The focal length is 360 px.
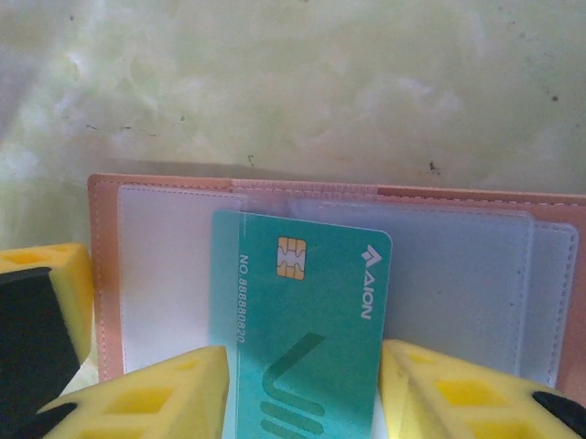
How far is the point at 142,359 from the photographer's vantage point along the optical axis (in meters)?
0.13

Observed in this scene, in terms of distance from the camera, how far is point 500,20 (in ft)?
0.28

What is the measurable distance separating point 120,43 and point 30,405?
4.61 inches

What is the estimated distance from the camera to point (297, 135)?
0.345 ft

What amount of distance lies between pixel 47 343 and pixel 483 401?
0.366 ft

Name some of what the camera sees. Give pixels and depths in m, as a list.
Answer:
- card holder [458, 265]: 0.089 m
- teal credit card [307, 303]: 0.094 m

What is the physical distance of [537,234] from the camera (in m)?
0.08

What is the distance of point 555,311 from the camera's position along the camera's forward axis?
3.32 inches

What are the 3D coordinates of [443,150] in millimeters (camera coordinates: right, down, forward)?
(38, -18, 92)

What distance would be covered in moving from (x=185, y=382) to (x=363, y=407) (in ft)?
0.15

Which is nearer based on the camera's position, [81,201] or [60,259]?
[60,259]

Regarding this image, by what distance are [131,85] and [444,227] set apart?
4.42 inches

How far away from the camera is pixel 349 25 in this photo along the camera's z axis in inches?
3.81

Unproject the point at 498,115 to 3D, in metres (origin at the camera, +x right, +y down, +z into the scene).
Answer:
(0.050, -0.026, 0.087)

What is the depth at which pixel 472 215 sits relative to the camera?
0.287 feet

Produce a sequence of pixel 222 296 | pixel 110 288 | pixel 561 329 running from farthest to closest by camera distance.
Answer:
pixel 110 288
pixel 222 296
pixel 561 329

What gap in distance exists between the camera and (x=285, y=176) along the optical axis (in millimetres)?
108

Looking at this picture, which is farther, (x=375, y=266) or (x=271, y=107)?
(x=271, y=107)
